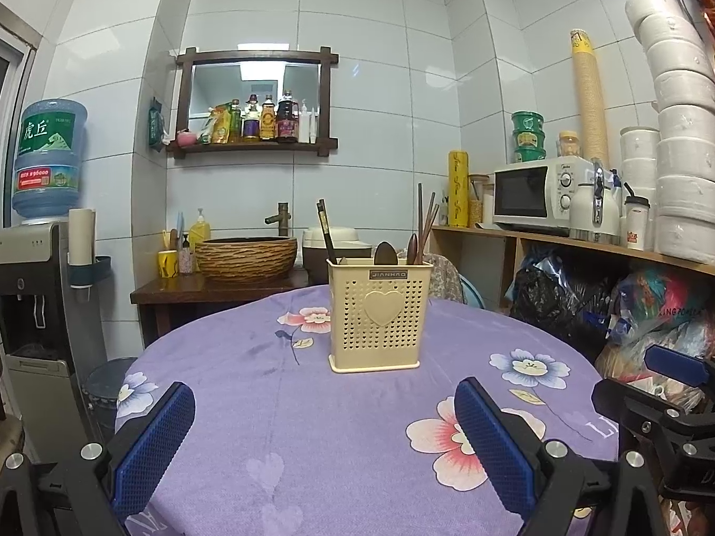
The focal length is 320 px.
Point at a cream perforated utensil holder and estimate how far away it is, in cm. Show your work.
Position in the image: (378, 304)
Edge pixels: (331, 315), (425, 315)
Span in the image = 425 - 331 = 94 px
True span ~ 13.2 cm
Distance from the camera = focal length * true span / span in the image = 320 * 13.2 / 94 = 44.9 cm
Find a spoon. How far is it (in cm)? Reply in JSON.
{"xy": [387, 256], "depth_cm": 42.7}
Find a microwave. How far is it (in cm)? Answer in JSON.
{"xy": [533, 194], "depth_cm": 94.9}
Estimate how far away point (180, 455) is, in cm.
26.0
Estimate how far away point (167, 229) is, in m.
1.335
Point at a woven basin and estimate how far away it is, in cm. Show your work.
Position in the image: (255, 258)
Edge pixels: (197, 261), (295, 258)
Span in the image = sqrt((295 - 197)**2 + (261 - 258)**2) = 98 px
True span ~ 34.1 cm
Distance from the camera = focal length * true span / span in the image = 320 * 34.1 / 98 = 111.3 cm
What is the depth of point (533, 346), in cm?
50.4
